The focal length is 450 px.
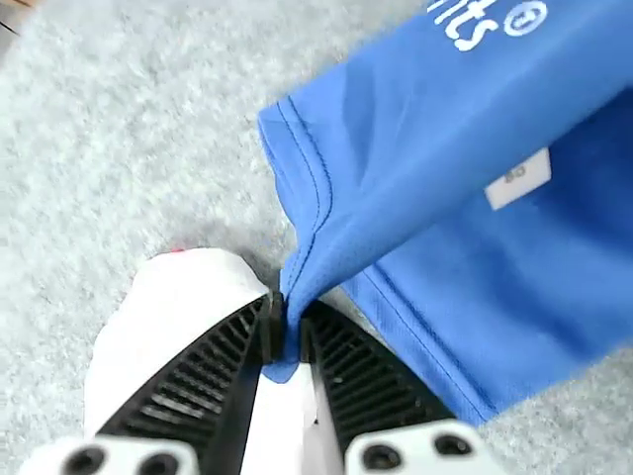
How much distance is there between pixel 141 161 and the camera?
0.253 m

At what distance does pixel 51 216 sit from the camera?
289mm

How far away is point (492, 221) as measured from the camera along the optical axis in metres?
0.183

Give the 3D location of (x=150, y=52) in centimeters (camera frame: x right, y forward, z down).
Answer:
(-8.1, 23.9, -9.5)

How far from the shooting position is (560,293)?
0.167 metres

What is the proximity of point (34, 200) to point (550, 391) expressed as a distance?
12.10 inches

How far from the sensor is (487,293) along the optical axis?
0.179 m

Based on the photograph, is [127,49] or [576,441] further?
[127,49]

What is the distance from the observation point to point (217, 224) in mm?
238

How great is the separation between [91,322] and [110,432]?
0.230 m

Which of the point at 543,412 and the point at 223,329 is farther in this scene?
the point at 543,412

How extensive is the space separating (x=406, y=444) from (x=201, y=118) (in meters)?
0.197

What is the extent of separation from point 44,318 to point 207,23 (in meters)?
0.220

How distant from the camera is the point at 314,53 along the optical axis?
0.664 ft

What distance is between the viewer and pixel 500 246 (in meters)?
0.182

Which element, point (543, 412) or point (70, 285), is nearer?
point (543, 412)

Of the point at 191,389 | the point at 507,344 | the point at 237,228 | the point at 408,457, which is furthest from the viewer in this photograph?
the point at 237,228

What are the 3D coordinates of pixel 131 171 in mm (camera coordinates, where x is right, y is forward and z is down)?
(-99, 258, -34)

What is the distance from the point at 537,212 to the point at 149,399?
15.4 centimetres

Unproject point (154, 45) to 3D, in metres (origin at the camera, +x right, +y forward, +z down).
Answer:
(-0.079, 0.238, -0.098)

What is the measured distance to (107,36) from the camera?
9.87 inches

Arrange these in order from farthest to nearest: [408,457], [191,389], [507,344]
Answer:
[507,344] > [191,389] > [408,457]

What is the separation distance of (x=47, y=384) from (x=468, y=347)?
10.97 inches
